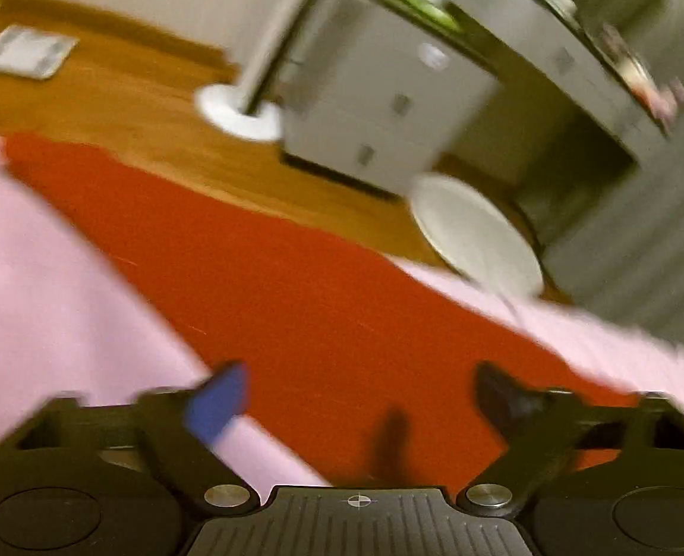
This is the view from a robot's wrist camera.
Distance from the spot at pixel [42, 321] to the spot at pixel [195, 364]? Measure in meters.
The distance is about 0.06 metres.
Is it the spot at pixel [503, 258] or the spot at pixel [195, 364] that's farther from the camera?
The spot at pixel [503, 258] is farther.
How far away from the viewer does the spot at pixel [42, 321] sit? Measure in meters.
Roughly 0.14 metres.
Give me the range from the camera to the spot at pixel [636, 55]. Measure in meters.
Close to 1.35 metres.
